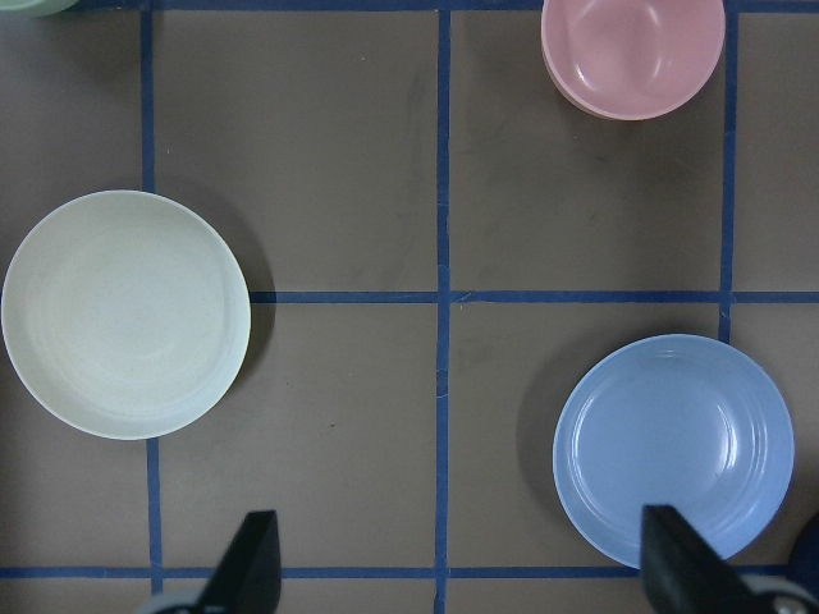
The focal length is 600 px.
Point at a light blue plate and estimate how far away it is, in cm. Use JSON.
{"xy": [675, 450], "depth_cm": 51.0}
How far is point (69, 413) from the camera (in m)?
0.484
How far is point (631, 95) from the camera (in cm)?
48.0
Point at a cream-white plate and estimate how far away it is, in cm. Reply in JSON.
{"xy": [126, 314], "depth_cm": 49.4}
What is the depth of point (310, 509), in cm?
51.2
